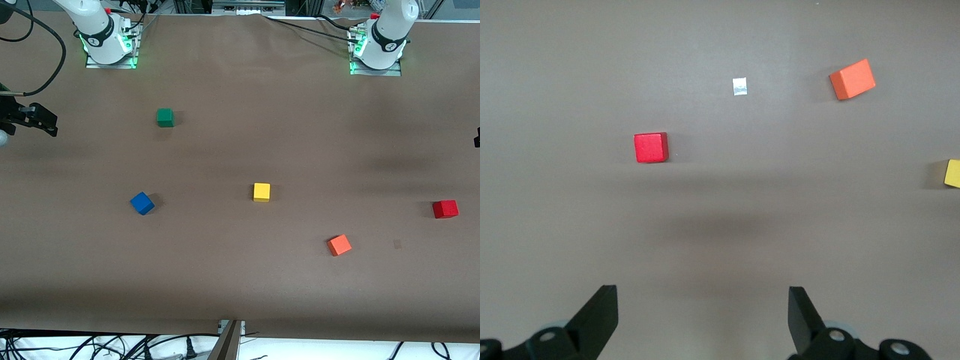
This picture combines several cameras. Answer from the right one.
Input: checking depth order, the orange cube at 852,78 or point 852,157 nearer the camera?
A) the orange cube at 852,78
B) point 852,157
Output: A
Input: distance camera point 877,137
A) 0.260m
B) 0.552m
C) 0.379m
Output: B
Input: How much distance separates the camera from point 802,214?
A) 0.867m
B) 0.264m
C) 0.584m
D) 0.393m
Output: C
